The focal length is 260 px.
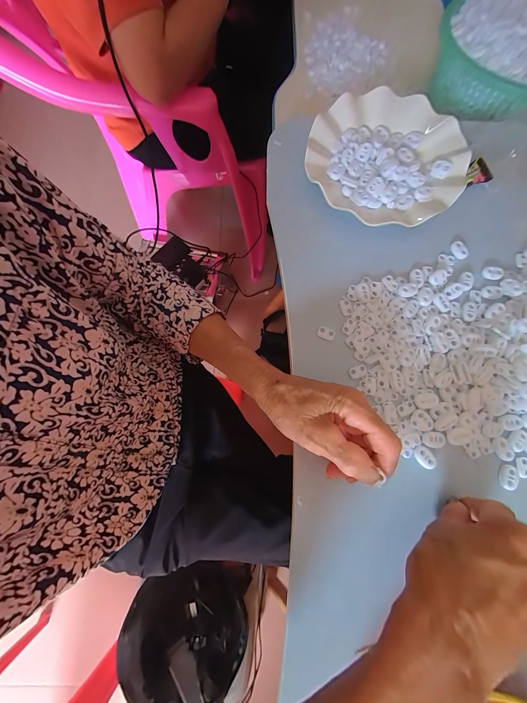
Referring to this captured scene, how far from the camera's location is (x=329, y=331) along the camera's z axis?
280mm

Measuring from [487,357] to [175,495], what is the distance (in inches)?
15.84

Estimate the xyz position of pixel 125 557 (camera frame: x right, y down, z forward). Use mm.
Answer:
(-177, 263, 337)

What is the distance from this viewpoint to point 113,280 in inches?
10.25

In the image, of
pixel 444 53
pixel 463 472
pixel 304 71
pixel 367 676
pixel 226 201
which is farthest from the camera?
pixel 226 201

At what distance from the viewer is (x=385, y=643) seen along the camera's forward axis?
146 mm

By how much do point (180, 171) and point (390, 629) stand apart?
904 millimetres

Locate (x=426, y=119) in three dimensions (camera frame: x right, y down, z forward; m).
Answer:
(0.197, -0.279, 0.317)

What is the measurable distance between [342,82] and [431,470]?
645 millimetres

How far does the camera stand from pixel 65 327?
0.209 meters

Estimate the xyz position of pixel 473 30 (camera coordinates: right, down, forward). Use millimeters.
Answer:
(287, -438, 359)

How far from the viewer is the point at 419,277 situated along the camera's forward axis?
291mm

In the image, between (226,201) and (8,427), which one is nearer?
(8,427)

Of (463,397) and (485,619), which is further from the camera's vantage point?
(463,397)

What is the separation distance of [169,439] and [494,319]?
396 mm

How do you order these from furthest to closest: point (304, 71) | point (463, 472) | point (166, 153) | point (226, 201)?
1. point (226, 201)
2. point (166, 153)
3. point (304, 71)
4. point (463, 472)

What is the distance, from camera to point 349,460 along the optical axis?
18.9 cm

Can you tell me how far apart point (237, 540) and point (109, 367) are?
0.301 m

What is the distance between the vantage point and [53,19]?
472mm

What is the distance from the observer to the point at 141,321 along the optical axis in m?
0.315

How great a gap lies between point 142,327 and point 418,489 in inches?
13.66

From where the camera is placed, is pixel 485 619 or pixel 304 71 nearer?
pixel 485 619

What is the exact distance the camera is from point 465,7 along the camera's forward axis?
350 millimetres
